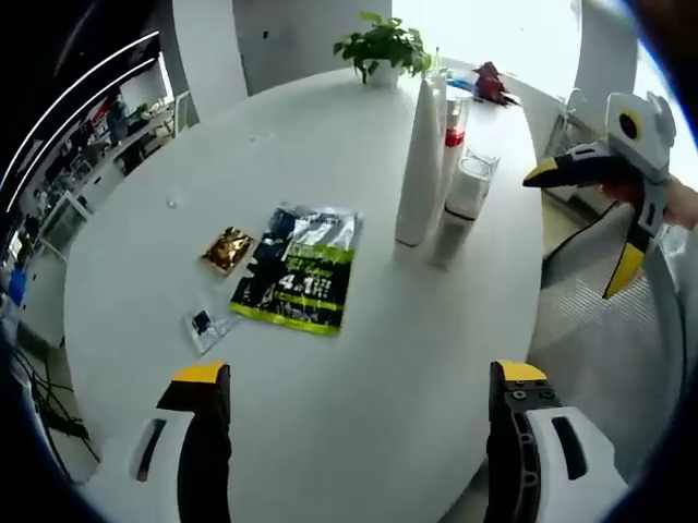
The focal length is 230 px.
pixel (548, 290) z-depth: 0.225 metres
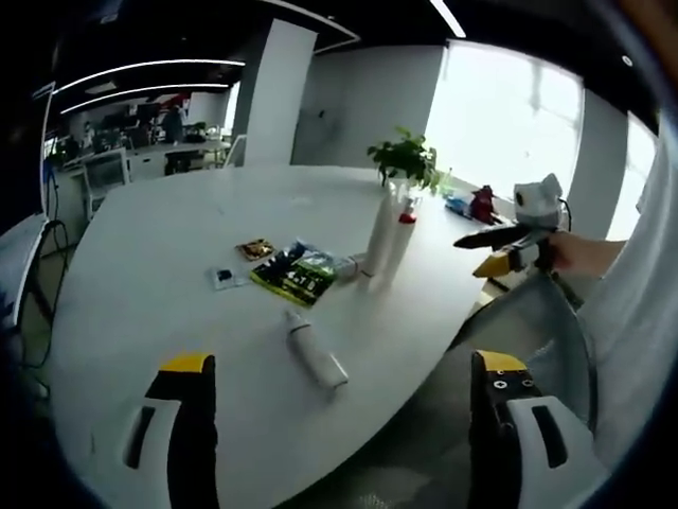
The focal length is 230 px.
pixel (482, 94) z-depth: 1.669 metres
